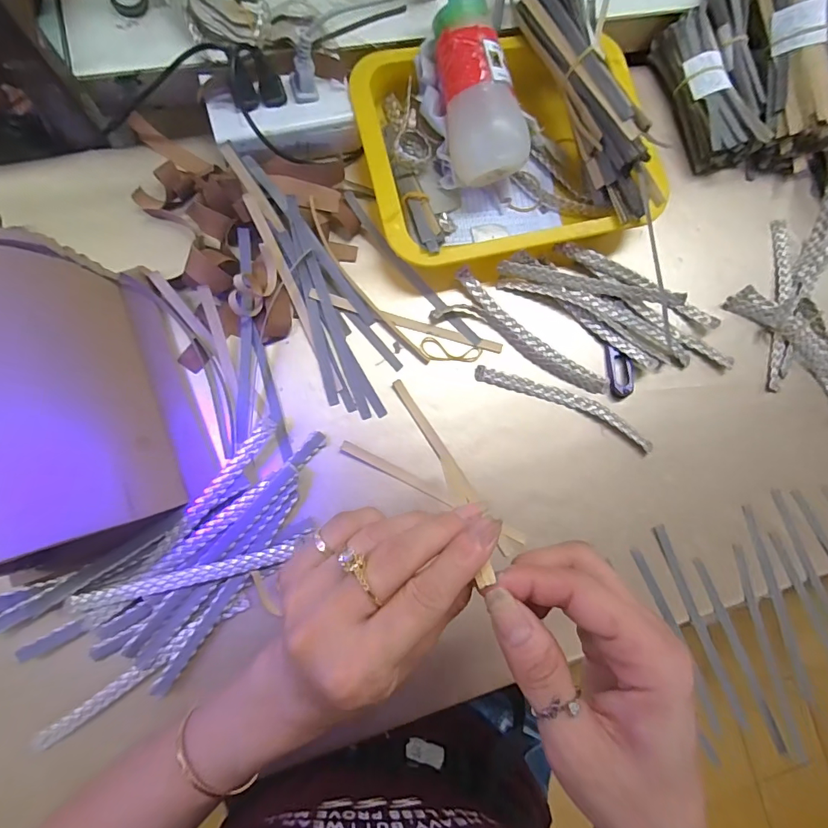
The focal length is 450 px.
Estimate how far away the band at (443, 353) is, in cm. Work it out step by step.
Opposite edges: (419, 345), (477, 359)
Actual size ≈ 5.4 cm
Size in pixels = √((477 − 419)² + (359 − 345)²) = 60 px
Depth = focal length × actual size ÷ size in pixels = 450 × 5.4 ÷ 60 = 40.5 cm
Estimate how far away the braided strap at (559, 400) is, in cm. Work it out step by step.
Opposite edges: (475, 368), (652, 446)
Actual size ≈ 17.2 cm
Size in pixels = √((652 − 475)² + (446 − 368)²) = 193 px
Depth = focal length × actual size ÷ size in pixels = 450 × 17.2 ÷ 193 = 40.1 cm
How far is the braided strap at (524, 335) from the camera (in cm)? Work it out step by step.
Opposite edges: (457, 276), (603, 394)
Actual size ≈ 16.7 cm
Size in pixels = √((603 − 457)² + (394 − 276)²) = 188 px
Depth = focal length × actual size ÷ size in pixels = 450 × 16.7 ÷ 188 = 40.0 cm
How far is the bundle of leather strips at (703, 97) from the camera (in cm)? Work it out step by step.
Opposite edges: (701, 0), (729, 167)
Actual size ≈ 16.8 cm
Size in pixels = √((729 − 701)² + (167 − 0)²) = 169 px
Depth = focal length × actual size ÷ size in pixels = 450 × 16.8 ÷ 169 = 44.7 cm
